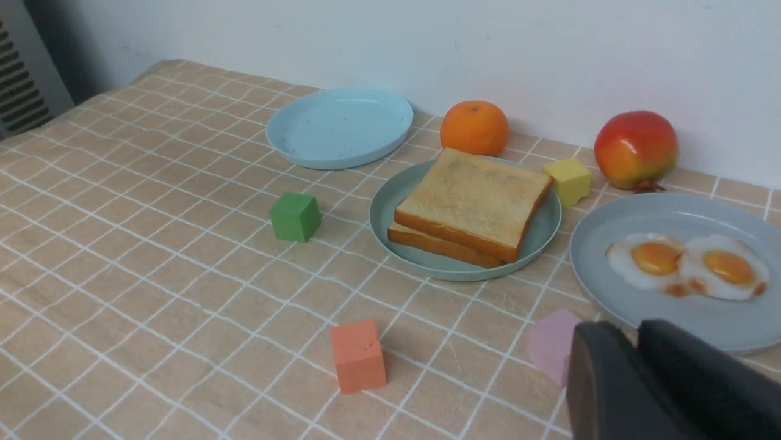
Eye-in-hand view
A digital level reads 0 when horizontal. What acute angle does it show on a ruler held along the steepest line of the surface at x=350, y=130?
about 2°
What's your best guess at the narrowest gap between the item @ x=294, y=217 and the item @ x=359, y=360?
about 15.3 centimeters
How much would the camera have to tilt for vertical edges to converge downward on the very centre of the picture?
about 52°
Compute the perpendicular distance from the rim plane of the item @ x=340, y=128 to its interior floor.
about 1.8 centimeters
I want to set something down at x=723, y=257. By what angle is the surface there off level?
about 7°
